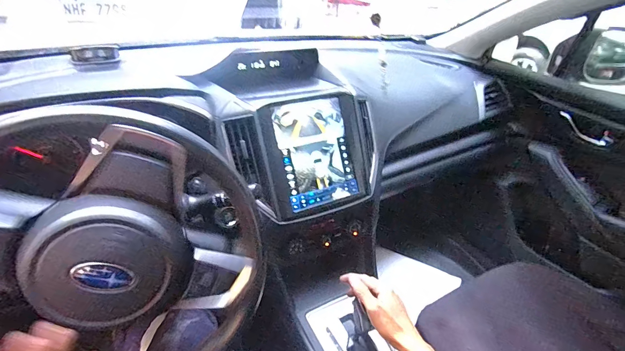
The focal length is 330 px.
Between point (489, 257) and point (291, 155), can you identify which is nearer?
point (291, 155)

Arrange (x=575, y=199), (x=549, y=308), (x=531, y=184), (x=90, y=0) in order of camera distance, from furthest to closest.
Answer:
(x=90, y=0)
(x=531, y=184)
(x=575, y=199)
(x=549, y=308)

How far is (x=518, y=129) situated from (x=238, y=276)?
3.315ft

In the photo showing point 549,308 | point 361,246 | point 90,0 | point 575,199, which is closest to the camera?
point 361,246

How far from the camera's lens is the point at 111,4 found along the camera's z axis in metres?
2.129

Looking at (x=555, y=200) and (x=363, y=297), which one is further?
(x=555, y=200)

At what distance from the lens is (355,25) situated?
2.480 metres

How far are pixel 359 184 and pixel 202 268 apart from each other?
366 mm

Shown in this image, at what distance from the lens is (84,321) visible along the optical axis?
338 mm

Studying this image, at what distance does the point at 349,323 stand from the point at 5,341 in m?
0.535

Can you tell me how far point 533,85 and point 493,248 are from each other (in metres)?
0.545

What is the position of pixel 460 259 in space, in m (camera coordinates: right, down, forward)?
(0.551, 0.314, 1.219)

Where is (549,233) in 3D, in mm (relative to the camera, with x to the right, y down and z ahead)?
(713, 174, 988)

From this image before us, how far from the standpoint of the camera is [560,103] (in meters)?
0.948

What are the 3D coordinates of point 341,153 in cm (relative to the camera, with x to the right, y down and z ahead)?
(5.8, -4.5, 66.2)

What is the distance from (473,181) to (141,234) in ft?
3.726

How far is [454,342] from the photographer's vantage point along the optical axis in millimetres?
699

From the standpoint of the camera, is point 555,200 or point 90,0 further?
point 90,0

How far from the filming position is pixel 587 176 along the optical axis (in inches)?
35.48

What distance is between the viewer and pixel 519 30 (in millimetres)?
938

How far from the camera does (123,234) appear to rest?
352 mm

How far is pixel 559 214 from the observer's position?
96.2 centimetres

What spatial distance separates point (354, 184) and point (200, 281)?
0.361m
